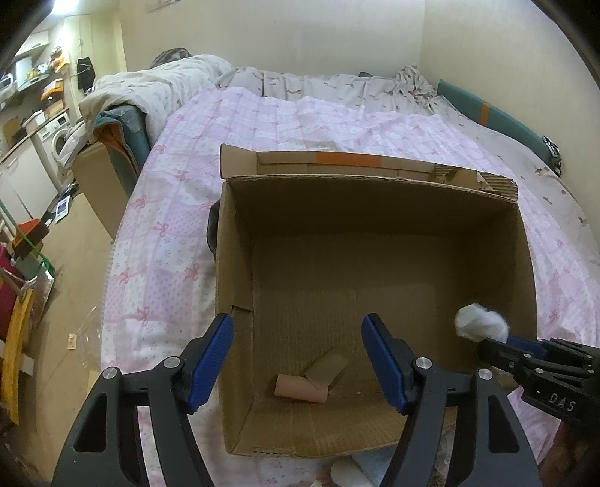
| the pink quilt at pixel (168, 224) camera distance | 300 mm. |
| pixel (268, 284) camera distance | 229 mm. |
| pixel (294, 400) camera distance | 191 mm. |
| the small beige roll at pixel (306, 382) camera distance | 193 mm. |
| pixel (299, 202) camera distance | 175 mm. |
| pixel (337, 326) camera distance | 218 mm. |
